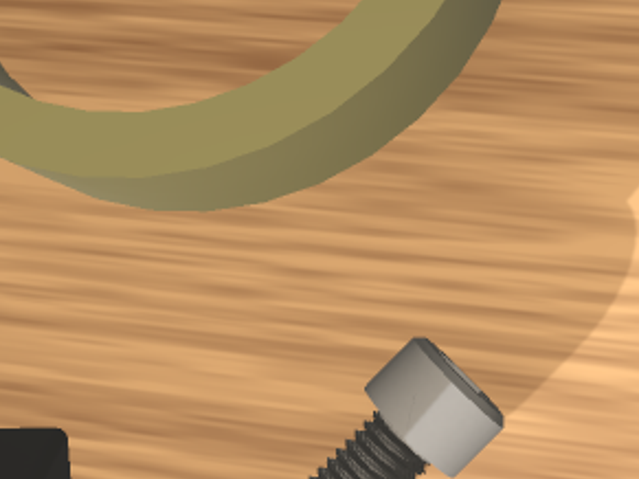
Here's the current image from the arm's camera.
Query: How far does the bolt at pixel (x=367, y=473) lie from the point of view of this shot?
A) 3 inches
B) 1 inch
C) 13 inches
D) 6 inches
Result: D) 6 inches
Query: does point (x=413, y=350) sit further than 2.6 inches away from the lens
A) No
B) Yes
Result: B) Yes
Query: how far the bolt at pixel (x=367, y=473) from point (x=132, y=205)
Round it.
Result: 2 inches
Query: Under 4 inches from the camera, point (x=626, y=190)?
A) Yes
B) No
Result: B) No
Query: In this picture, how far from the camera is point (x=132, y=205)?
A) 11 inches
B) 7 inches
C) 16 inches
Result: B) 7 inches
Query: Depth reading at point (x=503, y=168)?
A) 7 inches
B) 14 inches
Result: A) 7 inches
